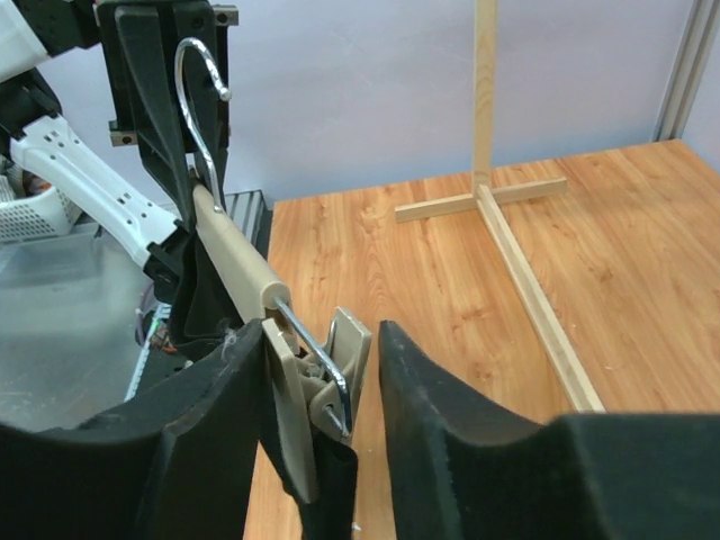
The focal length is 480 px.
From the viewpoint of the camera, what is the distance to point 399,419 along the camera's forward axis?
8.7 centimetres

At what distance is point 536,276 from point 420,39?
1.308ft

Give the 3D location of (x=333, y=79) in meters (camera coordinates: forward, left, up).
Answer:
(0.763, 0.042, 0.303)

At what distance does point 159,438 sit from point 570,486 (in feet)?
0.16

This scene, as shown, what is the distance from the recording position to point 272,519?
0.47m

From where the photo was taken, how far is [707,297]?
1.920 feet

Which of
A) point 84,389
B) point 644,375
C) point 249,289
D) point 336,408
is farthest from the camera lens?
point 84,389

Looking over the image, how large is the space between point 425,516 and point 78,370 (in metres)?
0.70

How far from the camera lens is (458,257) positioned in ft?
2.29

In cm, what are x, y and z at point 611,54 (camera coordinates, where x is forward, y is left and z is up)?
(75.3, -38.9, 33.4)

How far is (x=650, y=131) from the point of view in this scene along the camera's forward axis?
84.8 cm

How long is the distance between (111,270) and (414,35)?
611 millimetres

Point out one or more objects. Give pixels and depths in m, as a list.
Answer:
- end clip (339, 372): 0.134 m

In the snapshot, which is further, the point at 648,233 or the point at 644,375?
the point at 648,233

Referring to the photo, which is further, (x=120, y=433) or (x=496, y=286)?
(x=496, y=286)

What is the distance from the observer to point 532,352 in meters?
0.56

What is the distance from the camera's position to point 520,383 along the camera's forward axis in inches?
21.22

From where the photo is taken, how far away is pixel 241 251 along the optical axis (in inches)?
7.32
